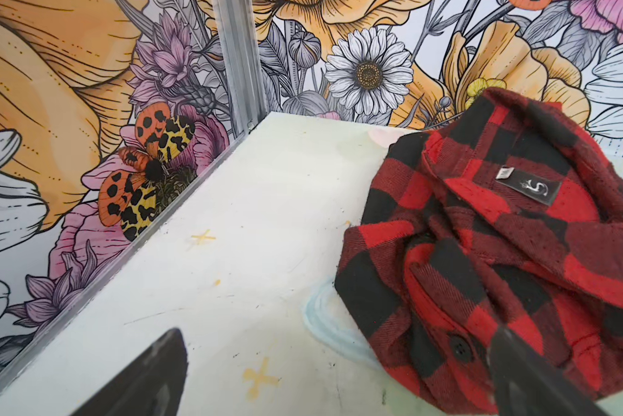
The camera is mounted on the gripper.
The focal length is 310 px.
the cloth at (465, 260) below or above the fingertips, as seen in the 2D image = above
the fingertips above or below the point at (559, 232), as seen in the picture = below
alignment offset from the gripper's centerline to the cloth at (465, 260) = right 6.6 cm; down 2.2 cm
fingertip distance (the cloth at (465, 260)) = 9.3 cm
